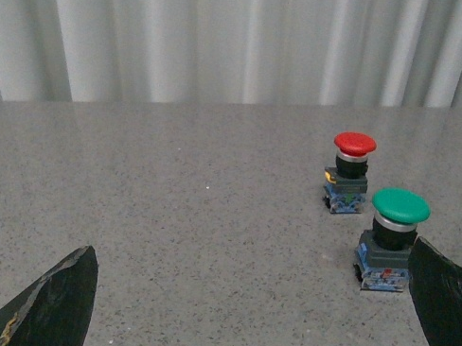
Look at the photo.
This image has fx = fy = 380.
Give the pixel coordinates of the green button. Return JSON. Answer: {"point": [392, 239]}
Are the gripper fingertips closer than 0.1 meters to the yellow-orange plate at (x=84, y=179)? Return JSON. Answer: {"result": null}
